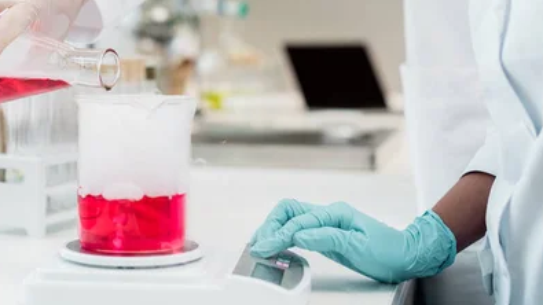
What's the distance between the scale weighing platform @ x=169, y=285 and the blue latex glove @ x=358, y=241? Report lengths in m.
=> Estimated: 0.19 meters.
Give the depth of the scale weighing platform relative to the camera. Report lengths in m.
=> 1.31 meters from the camera.
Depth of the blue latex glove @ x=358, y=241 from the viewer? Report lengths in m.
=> 1.41 meters from the camera.
